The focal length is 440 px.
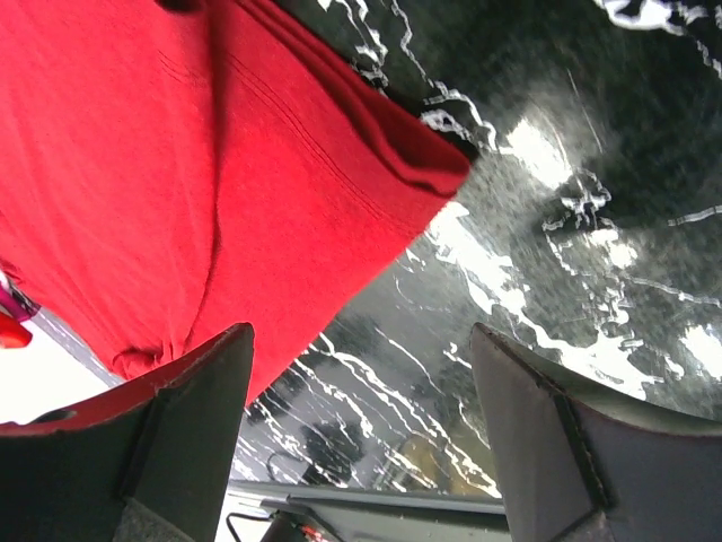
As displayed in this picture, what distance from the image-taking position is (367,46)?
0.137 metres

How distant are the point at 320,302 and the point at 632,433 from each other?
0.178m

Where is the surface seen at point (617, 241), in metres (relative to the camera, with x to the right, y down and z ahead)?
(0.078, -0.011, 0.136)

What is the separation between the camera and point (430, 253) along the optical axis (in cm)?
18.0

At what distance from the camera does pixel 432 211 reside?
0.163m

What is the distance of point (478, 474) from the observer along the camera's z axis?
0.282 metres

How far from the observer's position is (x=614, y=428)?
0.212 feet

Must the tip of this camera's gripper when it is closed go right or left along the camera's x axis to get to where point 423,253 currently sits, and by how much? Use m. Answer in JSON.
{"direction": "right", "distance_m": 0.026}

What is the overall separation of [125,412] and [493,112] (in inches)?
4.74

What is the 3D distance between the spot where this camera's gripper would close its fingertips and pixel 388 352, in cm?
9.9

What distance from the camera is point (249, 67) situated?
0.535ft

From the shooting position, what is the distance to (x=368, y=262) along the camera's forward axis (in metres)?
0.190

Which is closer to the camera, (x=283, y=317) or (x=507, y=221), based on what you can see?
(x=507, y=221)

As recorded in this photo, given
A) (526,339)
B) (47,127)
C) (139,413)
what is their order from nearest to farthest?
(139,413) → (526,339) → (47,127)

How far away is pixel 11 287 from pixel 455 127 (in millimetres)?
784

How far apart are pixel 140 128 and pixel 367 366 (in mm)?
180

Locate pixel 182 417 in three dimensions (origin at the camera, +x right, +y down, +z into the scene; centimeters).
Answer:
(-3.8, 3.0, 9.2)

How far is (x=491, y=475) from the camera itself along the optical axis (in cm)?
27.6

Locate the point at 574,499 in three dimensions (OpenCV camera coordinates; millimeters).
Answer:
(37, 39, 76)

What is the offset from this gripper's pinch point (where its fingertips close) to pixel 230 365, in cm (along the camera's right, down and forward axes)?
(-3.6, 0.6, -2.5)

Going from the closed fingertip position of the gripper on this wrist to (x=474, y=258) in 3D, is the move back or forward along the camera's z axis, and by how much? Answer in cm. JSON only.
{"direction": "forward", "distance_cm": 2.0}

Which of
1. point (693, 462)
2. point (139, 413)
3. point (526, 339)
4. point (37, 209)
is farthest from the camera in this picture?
point (37, 209)

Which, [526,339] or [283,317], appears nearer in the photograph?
[526,339]

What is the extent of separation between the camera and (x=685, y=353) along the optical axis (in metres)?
0.149

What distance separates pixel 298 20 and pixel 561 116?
8.9 centimetres

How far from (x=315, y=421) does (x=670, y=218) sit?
1.025 feet
